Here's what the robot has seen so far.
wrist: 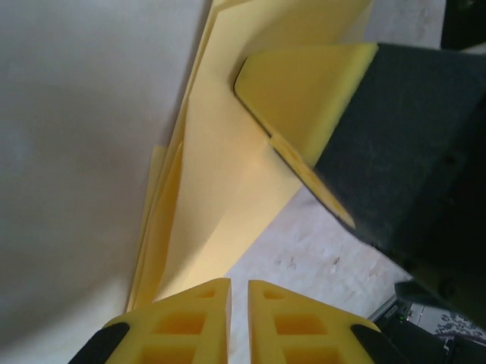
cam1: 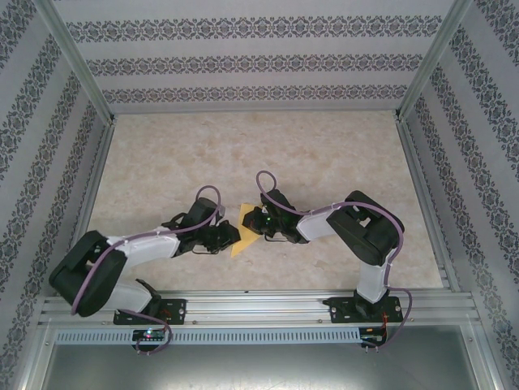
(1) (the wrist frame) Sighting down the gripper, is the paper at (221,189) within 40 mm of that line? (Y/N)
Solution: Y.
